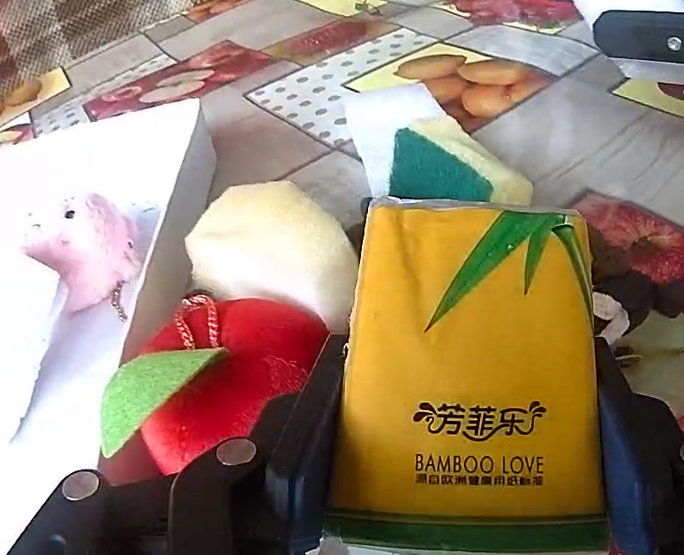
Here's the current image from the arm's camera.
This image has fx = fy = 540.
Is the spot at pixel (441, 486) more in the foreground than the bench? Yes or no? not in this picture
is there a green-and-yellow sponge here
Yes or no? yes
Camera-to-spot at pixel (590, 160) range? about 255 mm
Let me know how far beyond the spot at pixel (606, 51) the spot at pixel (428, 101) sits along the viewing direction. about 120 mm
